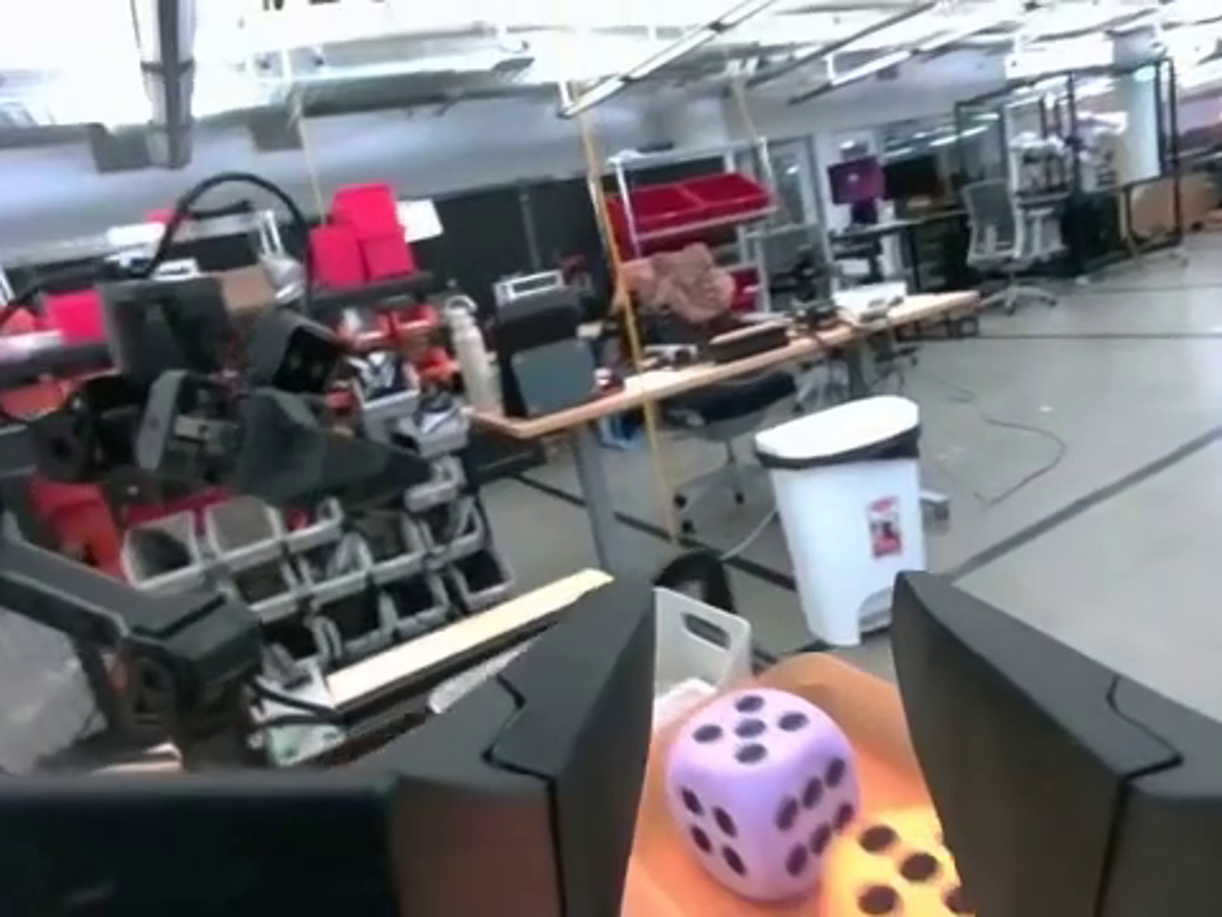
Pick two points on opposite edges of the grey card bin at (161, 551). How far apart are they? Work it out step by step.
Real size ≈ 19.4 cm
Edge pixels: (122, 570), (203, 545)
Size in the image = √((203 - 122)² + (570 - 545)²) = 85 px
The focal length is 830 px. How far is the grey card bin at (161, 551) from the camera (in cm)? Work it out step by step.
Depth = focal length × real size / size in the image = 830 × 19.4 / 85 = 189.4 cm
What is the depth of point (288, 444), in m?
0.459
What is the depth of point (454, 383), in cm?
243.7
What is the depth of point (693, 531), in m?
3.304
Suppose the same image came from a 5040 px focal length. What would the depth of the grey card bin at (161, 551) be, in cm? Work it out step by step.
Depth = focal length × real size / size in the image = 5040 × 19.4 / 85 = 1150.3 cm
